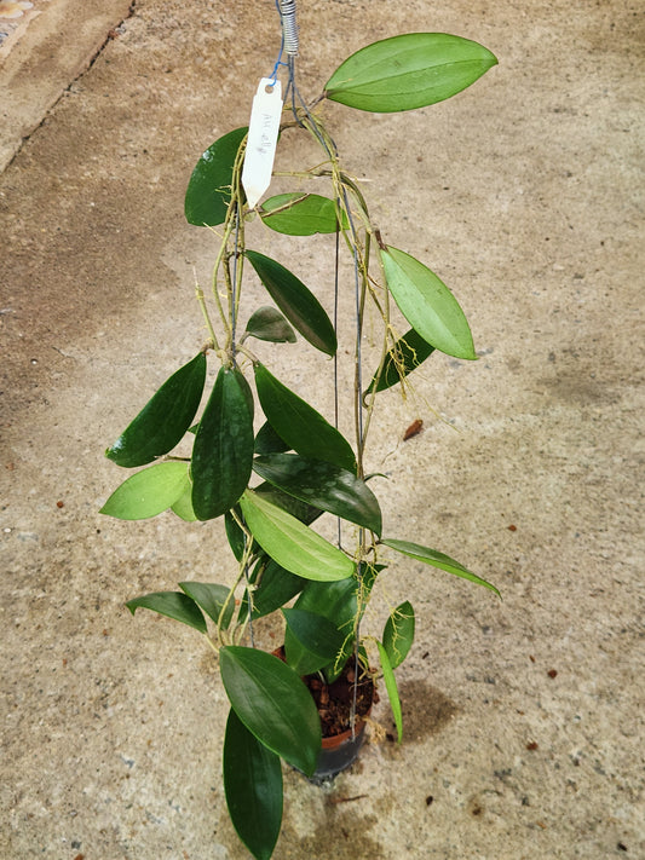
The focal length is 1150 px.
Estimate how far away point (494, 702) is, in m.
1.309
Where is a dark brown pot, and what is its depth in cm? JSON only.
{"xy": [337, 743], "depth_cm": 117.1}
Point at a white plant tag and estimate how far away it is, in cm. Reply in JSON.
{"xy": [261, 139], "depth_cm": 75.7}
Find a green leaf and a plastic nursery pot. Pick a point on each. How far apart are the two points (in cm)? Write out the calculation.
Green leaf: pixel (408, 71), depth ≈ 76.5 cm
Plastic nursery pot: pixel (344, 739), depth ≈ 117.3 cm
Gap in the image plane ≈ 55.4 cm
Depth gap = 117.3 - 76.5 = 40.8 cm
Straight-line distance = √(gap in the image plane² + depth gap²) = √(55.4² + 40.8²) = 68.8 cm
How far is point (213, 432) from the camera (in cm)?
75.4
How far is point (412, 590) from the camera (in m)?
1.432
